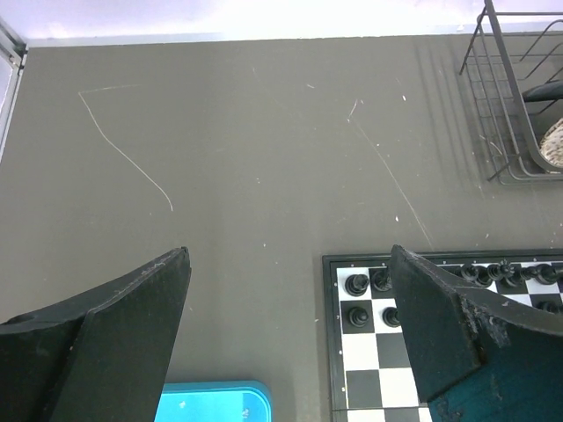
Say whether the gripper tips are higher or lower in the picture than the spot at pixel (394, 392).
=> higher
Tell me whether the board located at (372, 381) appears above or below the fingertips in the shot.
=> below
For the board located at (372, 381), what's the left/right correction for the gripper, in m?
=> 0.087 metres to the right
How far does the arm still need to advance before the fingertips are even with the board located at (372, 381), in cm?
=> 1.1 centimetres
